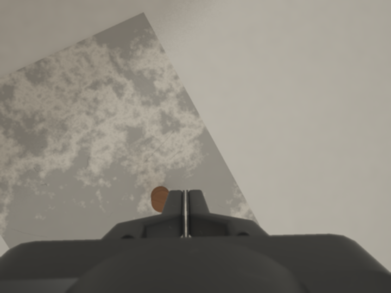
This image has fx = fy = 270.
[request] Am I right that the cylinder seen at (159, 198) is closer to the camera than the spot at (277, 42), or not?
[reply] yep
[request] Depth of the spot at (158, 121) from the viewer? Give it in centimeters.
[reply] 31.1 centimeters
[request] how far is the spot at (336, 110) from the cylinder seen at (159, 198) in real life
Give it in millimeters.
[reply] 259 millimeters
